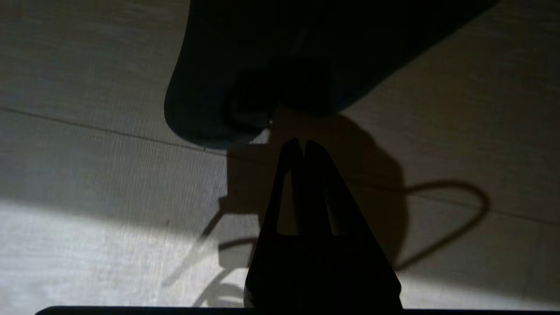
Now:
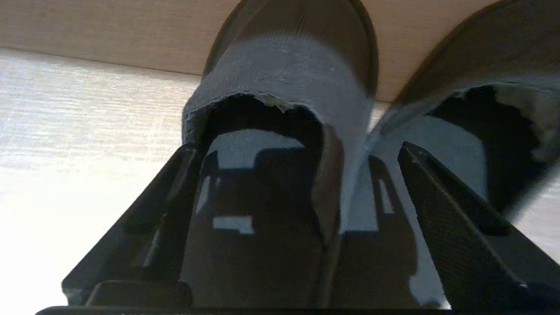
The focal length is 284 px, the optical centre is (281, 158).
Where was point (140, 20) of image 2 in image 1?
out of view
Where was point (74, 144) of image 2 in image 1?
out of view
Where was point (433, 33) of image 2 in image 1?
out of view
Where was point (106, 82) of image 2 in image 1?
out of view
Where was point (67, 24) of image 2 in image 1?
out of view
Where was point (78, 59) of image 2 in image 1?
out of view
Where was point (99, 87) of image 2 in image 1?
out of view
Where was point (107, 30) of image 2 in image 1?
out of view
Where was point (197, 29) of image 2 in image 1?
out of view
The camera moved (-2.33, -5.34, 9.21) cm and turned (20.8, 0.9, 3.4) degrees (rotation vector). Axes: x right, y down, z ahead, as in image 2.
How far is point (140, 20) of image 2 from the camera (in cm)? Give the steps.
In image 1: out of view, so can't triangulate
Depth ≈ 18.5 cm
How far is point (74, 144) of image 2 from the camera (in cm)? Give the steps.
In image 1: out of view, so can't triangulate
Depth ≈ 15.9 cm
